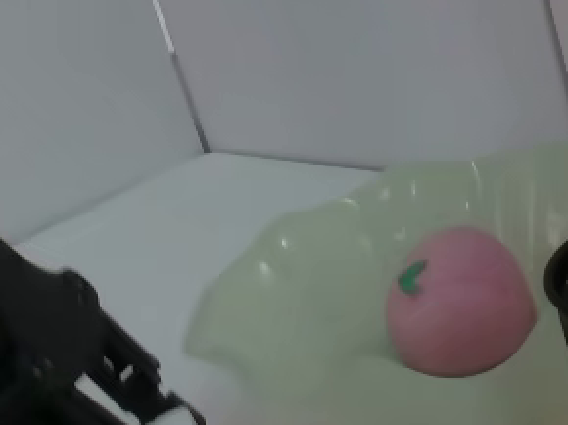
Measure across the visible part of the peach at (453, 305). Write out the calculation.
Real size ≈ 6.1 cm
Endpoints: (389, 333), (524, 275)
Size in pixels = sqrt((524 - 389)^2 + (333 - 275)^2) = 147 px
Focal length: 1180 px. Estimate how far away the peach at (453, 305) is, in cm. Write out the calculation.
Depth = focal length * real size / size in pixels = 1180 * 6.1 / 147 = 49.0 cm
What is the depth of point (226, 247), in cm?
74.1
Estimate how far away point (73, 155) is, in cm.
90.3
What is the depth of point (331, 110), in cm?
79.1
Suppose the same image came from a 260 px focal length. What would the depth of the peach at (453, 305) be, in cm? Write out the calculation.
Depth = focal length * real size / size in pixels = 260 * 6.1 / 147 = 10.8 cm
